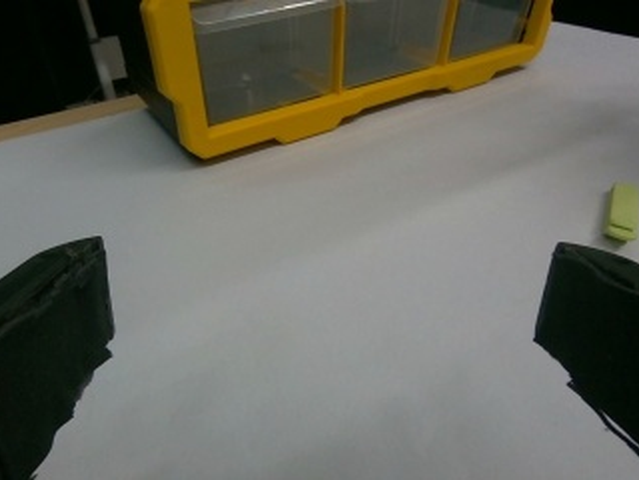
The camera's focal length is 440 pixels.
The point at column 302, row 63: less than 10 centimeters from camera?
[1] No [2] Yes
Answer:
[1]
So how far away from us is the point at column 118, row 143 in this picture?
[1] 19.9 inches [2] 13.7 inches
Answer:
[2]
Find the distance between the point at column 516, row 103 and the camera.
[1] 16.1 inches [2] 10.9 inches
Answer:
[1]
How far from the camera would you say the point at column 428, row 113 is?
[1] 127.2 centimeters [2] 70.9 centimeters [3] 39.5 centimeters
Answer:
[3]
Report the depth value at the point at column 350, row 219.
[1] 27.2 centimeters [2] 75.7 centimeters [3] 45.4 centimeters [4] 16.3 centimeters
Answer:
[1]
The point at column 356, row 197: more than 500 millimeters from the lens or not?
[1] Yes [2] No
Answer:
[2]
